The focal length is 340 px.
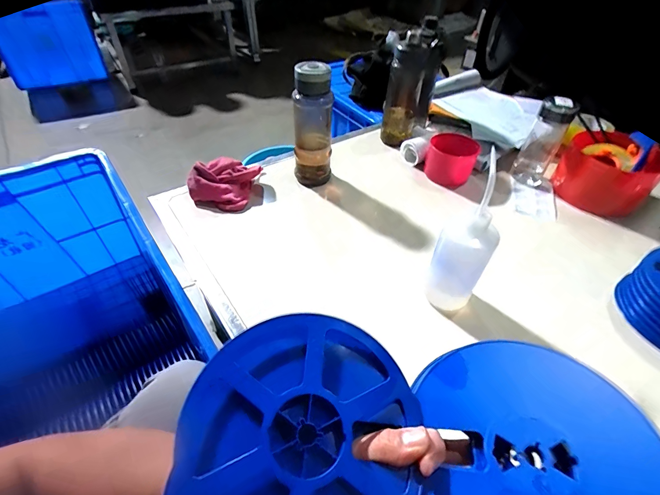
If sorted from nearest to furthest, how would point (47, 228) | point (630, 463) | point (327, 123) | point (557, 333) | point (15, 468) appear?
1. point (630, 463)
2. point (15, 468)
3. point (557, 333)
4. point (327, 123)
5. point (47, 228)

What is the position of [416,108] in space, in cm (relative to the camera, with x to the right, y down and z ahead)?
(20.6, -33.3, 81.4)

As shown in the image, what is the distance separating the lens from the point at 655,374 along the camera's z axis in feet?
1.491

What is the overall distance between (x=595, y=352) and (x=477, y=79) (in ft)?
2.557

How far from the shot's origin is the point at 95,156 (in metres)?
0.750

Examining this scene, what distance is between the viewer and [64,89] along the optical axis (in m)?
2.013

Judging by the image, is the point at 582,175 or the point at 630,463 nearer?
the point at 630,463

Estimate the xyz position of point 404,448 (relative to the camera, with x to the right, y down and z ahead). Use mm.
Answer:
(52, 141, 239)

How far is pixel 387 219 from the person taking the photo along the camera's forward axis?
67.8cm

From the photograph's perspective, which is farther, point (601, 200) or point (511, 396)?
point (601, 200)

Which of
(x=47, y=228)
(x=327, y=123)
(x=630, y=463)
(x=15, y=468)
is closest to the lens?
(x=630, y=463)

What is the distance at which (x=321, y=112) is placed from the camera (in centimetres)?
63.7

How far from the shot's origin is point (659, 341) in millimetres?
483

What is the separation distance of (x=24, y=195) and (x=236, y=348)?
2.516 feet

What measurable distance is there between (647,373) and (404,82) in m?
0.685

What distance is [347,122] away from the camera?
1.289 m

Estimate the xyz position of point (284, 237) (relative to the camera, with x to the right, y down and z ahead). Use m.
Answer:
(-0.102, -0.022, 0.758)

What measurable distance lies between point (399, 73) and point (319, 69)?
0.880 feet

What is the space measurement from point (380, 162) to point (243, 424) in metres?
0.692

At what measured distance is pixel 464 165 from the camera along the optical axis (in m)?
0.735

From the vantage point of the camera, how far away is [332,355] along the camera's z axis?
27.7 centimetres

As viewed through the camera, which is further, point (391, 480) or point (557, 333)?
point (557, 333)

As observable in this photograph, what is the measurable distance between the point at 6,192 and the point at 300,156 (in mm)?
618
